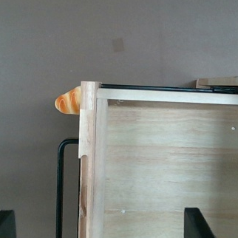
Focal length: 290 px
[request] I want to know how far the drawer @ (177, 177) is from the camera.
[reply] 444 mm.
[request] How far do you reckon the drawer @ (177, 177) is from the spot at (193, 55)?
[reply] 310 mm.
[request] Does the spot at (49, 77) sit beyond the 300 mm mark from the camera? Return a boolean.
[reply] True
